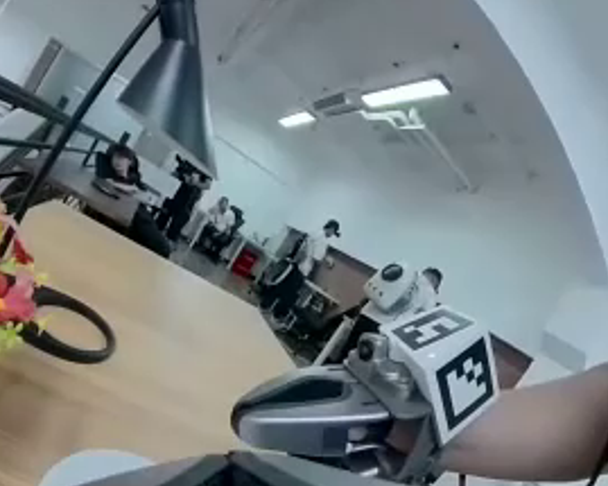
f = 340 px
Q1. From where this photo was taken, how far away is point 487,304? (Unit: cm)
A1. About 304.8 centimeters.

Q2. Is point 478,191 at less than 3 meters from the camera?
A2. No.

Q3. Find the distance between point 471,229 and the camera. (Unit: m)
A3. About 3.576 meters.

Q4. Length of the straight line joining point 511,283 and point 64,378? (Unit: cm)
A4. About 341.9 centimeters.

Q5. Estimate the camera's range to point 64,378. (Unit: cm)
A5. About 29.1 centimeters.

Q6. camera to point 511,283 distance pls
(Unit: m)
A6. About 2.960 meters.

